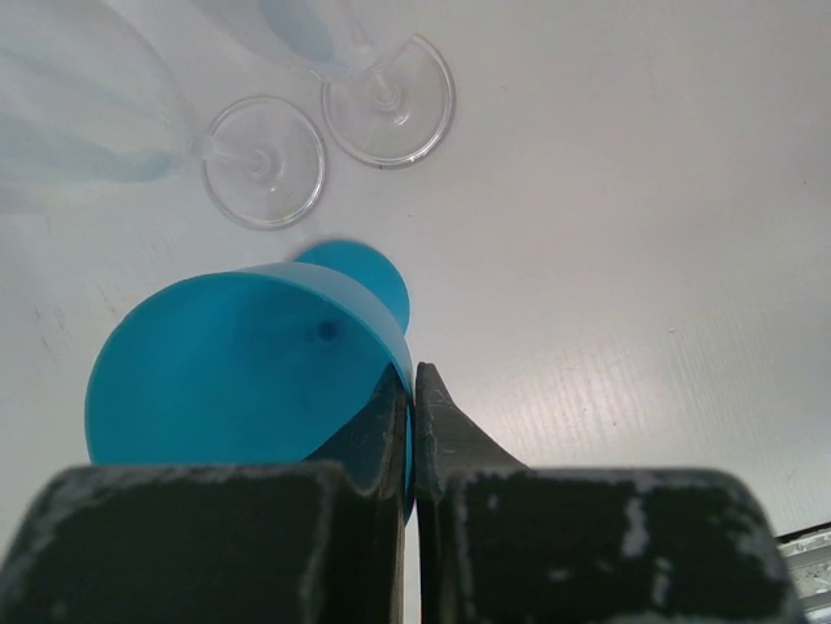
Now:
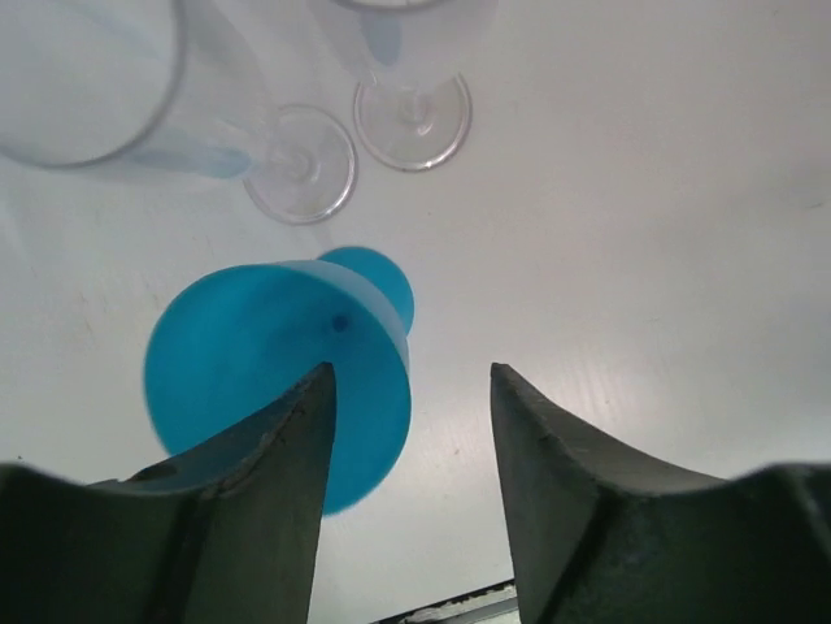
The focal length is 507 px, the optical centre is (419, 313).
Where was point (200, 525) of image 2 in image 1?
on the gripper
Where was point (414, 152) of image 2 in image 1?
[393, 146]
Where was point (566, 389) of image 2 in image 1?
[568, 408]
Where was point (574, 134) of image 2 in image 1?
[574, 121]
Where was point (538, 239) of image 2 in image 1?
[533, 242]
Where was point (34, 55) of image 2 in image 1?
out of view
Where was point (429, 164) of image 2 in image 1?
[411, 158]
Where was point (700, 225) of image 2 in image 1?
[720, 222]
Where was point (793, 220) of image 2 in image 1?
out of view
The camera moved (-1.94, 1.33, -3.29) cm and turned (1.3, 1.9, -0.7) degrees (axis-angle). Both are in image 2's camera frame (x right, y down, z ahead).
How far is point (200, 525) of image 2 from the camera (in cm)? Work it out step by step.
In image 1: it moves with the camera, so can't triangulate
Depth by eye ~ 5.6 cm
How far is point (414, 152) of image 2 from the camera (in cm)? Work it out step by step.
In image 1: (393, 146)
Lens distortion: small
Without the rotation = (393, 146) rotated by (-1.3, -1.9, 0.7) degrees = (378, 158)
Shift in x = 378 - 414 = -36 px
Pixels from centre = 378 - 419 = -41 px
Depth = (focal length * move right - pixels from centre * move ahead) / shift = (507 * (-1.94) - (-41) * (-3.29)) / (-36) = (-983.58 - 134.89) / (-36) = -1118.47 / (-36) = 31.1 cm
